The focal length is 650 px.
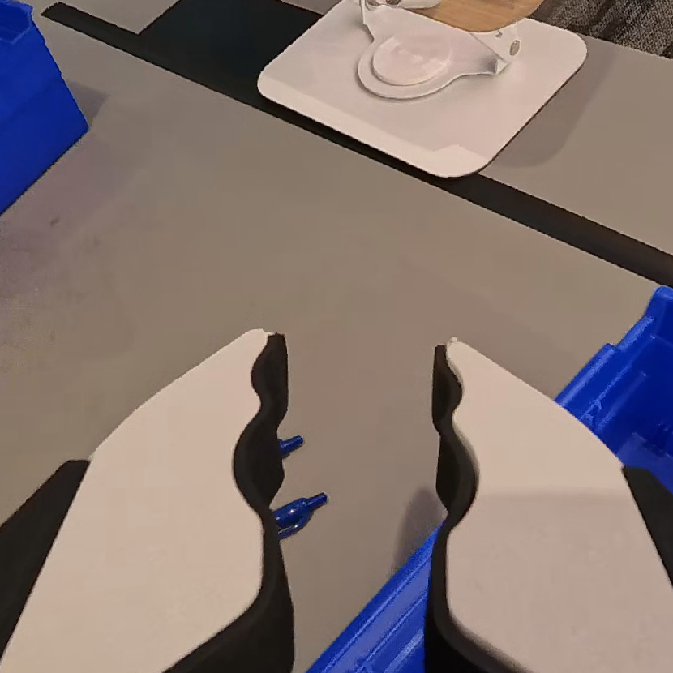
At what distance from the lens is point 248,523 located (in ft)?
0.262

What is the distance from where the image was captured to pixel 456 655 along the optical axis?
0.218 feet

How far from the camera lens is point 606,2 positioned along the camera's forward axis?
168.6 centimetres

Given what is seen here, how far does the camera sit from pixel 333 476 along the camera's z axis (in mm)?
358

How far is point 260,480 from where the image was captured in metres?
0.097

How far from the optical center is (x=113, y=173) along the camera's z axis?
1.810 ft

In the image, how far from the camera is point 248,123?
547 millimetres

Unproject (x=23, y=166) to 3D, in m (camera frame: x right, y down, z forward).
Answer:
(-0.250, -0.132, 0.554)

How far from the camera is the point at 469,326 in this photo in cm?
39.2

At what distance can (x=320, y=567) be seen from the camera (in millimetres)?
330
